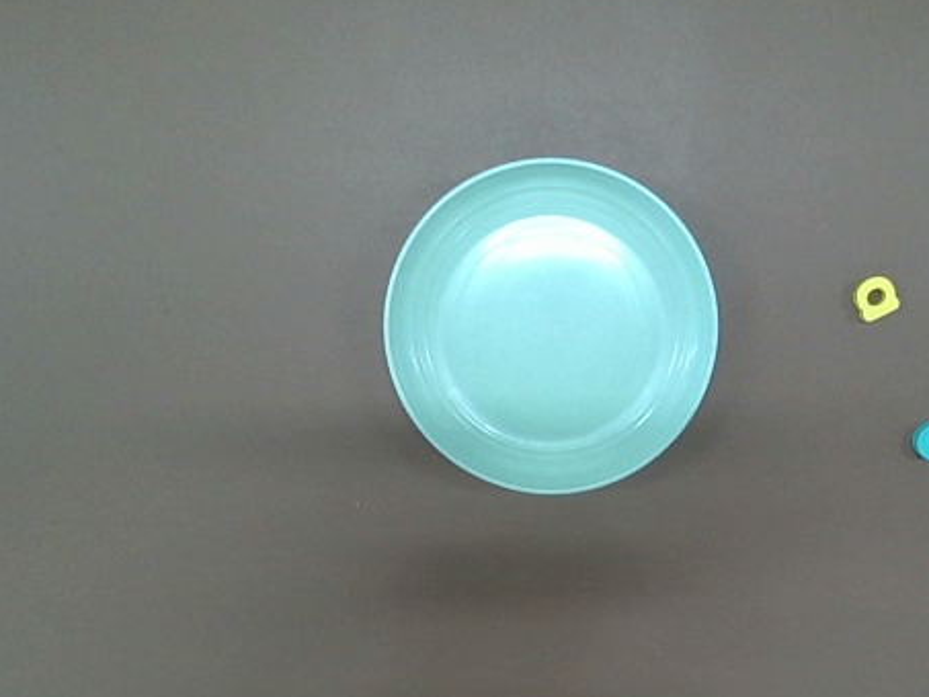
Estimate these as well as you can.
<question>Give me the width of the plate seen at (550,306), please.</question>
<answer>19.6 centimeters</answer>
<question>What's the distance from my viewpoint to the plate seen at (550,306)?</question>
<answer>48.8 centimeters</answer>
